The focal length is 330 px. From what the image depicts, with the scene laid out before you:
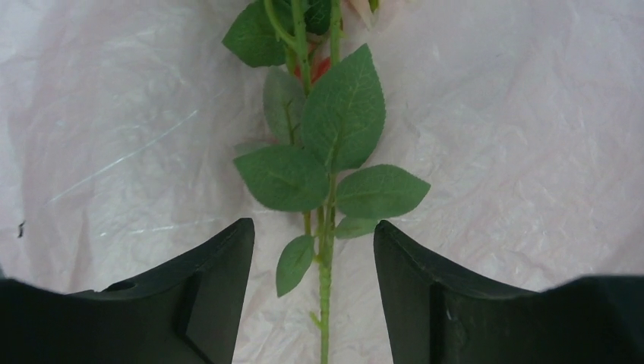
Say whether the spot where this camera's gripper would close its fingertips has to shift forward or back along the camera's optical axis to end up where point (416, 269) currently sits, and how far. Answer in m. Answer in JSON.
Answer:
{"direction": "back", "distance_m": 0.063}

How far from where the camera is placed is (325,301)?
200mm

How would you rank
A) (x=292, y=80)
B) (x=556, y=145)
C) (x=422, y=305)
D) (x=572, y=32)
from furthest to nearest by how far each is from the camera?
(x=556, y=145)
(x=572, y=32)
(x=292, y=80)
(x=422, y=305)

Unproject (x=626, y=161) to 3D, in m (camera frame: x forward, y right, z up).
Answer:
(0.196, 0.186, 0.015)

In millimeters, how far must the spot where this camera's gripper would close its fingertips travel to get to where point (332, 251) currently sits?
39

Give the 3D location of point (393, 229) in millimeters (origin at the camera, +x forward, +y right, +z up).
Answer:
(126, 29, -17)

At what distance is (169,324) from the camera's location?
0.215ft

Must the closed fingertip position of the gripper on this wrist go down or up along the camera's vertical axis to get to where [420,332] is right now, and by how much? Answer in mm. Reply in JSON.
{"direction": "down", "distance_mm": 19}

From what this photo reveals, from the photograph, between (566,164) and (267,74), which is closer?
(267,74)

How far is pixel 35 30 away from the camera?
148 mm

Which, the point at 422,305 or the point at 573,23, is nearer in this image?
the point at 422,305

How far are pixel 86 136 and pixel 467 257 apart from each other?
229 millimetres

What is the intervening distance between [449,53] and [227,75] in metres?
0.113

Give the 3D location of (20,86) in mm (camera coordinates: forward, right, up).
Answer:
(156, -142, 48)

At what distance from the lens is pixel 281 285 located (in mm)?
160

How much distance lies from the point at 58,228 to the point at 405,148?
7.79 inches

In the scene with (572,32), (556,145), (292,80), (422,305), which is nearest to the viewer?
(422,305)

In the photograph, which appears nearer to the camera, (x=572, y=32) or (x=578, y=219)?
(x=572, y=32)

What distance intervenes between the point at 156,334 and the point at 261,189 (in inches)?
3.39

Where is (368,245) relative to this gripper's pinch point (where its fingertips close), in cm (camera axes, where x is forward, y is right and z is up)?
(4.9, 3.3, -1.8)

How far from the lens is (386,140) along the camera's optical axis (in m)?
0.180

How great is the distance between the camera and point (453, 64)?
0.553 feet

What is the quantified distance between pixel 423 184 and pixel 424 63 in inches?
2.59

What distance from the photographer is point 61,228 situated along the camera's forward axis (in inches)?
7.13

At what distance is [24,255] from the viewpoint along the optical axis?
184 mm

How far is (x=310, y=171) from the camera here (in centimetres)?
14.1

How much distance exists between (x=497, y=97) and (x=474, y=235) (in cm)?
8.4
